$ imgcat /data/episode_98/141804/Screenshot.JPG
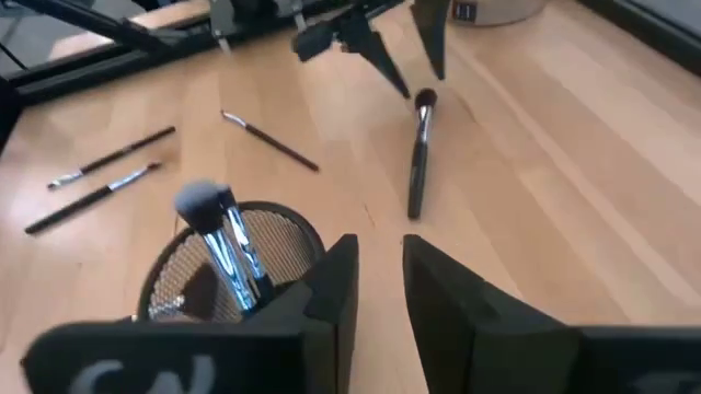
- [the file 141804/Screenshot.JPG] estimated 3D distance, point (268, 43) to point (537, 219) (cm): 40.3
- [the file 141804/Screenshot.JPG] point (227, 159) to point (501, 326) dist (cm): 33.7
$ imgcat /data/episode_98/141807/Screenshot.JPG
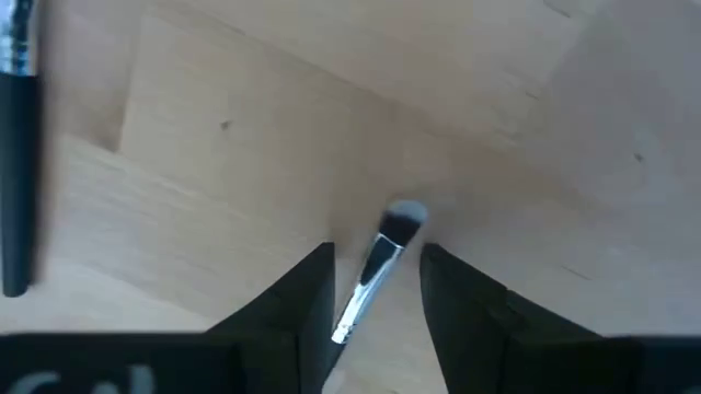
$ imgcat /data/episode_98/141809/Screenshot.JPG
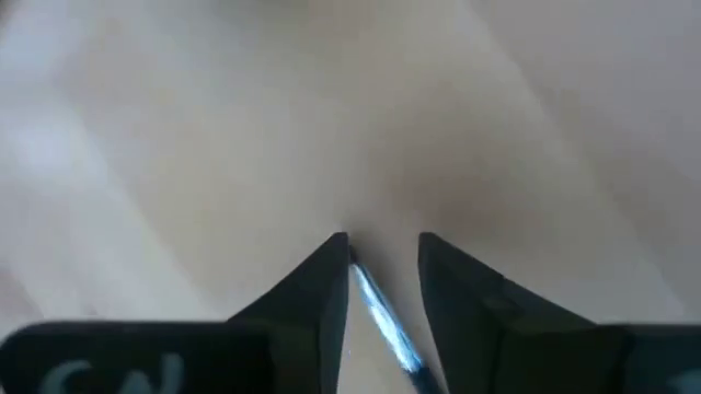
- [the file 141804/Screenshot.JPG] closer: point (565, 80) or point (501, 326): point (501, 326)
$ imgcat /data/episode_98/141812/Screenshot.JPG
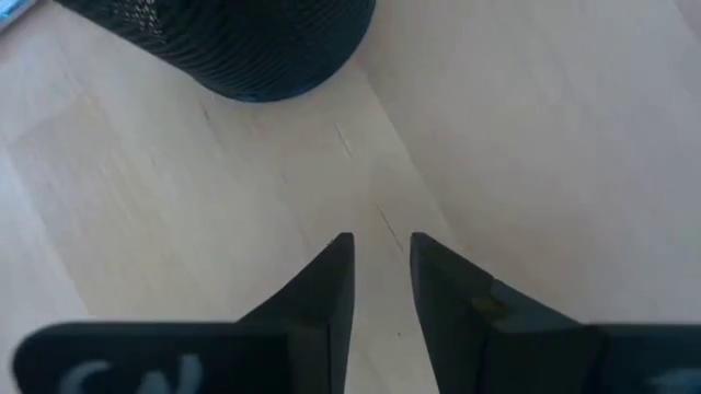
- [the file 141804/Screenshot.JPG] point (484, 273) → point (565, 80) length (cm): 21.6
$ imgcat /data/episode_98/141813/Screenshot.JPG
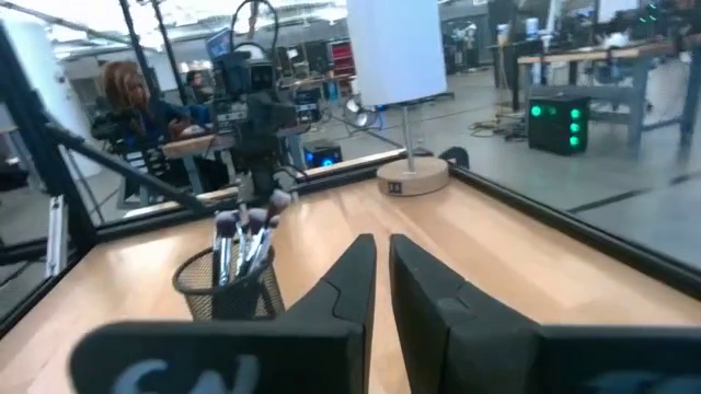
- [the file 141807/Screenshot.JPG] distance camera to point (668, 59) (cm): 7.7
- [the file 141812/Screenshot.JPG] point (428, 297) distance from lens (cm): 8.6
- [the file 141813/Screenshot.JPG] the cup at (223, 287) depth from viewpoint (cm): 30.9
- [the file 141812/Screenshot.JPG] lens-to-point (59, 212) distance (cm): 16.4
